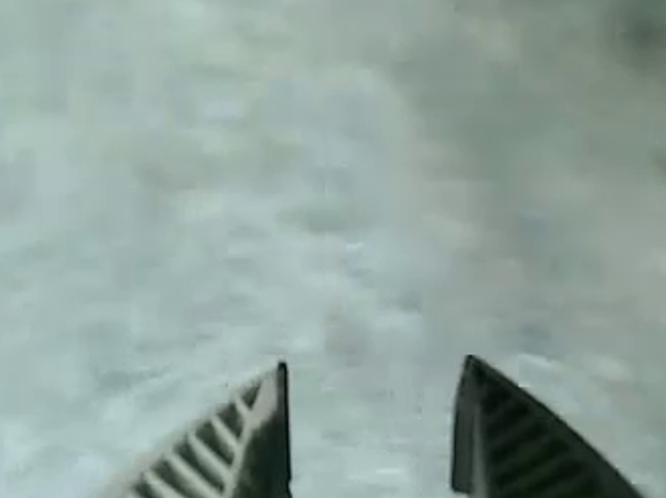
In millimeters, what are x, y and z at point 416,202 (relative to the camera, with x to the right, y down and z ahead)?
(17, -10, 188)

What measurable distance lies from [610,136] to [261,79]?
0.07m

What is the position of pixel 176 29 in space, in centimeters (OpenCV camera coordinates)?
(-3.1, -4.4, 19.0)

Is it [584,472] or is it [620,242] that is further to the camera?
[620,242]

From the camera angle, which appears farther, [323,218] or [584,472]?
[323,218]

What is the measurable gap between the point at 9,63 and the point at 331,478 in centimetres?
11.2

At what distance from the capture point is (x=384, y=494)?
0.658 ft

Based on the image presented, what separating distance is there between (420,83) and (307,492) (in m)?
0.09

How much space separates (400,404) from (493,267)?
0.120ft

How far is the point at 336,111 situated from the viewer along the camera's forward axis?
18.8 centimetres

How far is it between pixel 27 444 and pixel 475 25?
0.449 ft

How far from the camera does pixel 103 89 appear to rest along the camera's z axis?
19.5 cm

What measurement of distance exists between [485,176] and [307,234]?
3.9 cm

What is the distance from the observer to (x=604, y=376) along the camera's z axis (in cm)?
18.8

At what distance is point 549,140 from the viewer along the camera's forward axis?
0.18 m

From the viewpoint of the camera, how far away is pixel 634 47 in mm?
176

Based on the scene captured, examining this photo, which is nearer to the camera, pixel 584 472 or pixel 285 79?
pixel 584 472

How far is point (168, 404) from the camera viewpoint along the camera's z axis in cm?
20.5

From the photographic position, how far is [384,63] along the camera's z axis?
18.4 centimetres

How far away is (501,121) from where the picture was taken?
0.18 meters

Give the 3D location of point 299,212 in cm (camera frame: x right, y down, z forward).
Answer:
(-0.7, -0.8, 19.3)
